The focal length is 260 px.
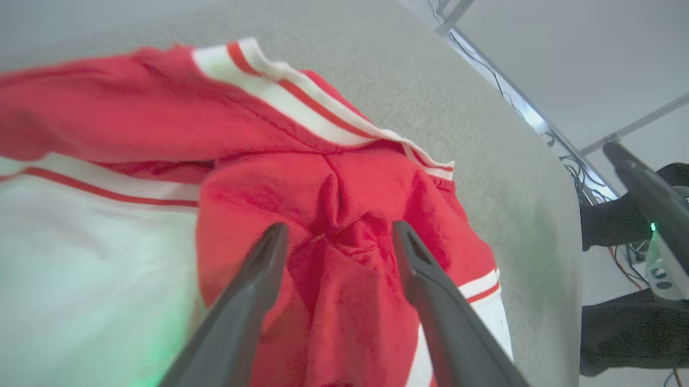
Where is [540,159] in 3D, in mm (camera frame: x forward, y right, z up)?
(370, 283, 38)

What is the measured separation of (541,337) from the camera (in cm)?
21.2

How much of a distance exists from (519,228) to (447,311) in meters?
0.242

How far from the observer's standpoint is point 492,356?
0.185ft

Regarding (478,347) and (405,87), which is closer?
(478,347)

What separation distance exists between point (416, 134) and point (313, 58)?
116 mm

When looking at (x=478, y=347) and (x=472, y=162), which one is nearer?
(x=478, y=347)

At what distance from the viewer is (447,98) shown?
31.1cm

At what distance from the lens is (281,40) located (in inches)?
9.06

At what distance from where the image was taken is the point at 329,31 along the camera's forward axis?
10.62 inches

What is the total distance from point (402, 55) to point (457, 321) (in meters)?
0.319

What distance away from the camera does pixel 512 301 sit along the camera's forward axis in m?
0.208

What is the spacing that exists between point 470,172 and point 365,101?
0.123 meters

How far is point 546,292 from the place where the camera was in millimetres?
239

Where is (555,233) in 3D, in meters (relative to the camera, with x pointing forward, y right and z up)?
(0.297, 0.246, -0.055)

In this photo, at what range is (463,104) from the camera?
32.7 centimetres

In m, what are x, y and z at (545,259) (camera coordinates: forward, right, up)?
(0.260, 0.205, -0.075)

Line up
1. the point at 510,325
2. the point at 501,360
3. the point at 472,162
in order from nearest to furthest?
the point at 501,360 < the point at 510,325 < the point at 472,162

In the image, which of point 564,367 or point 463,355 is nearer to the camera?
point 463,355

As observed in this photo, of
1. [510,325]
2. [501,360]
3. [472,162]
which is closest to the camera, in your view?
[501,360]

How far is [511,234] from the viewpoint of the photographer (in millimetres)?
244

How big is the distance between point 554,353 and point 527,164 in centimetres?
22.1

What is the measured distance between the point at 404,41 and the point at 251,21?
0.201 m
